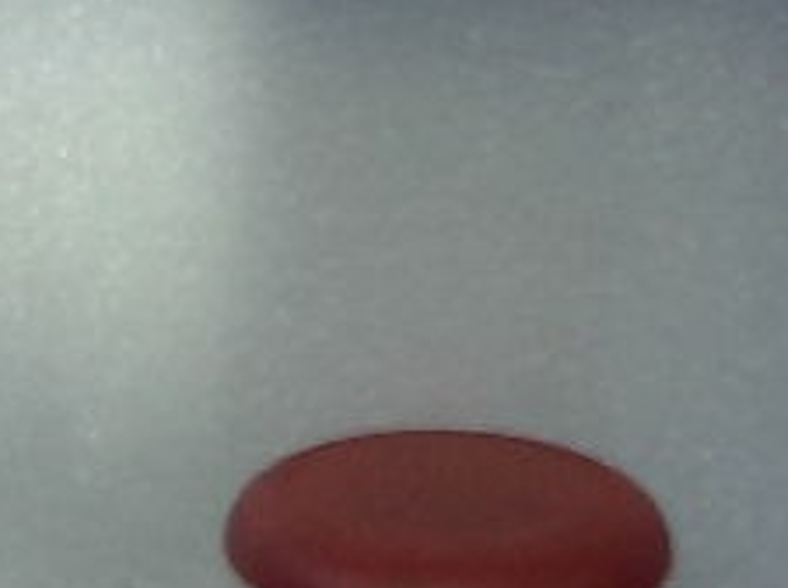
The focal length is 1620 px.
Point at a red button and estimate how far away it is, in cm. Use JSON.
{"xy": [432, 551], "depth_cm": 13.1}
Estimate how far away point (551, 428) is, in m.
0.161
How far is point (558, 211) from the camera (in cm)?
15.8
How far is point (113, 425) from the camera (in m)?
0.161
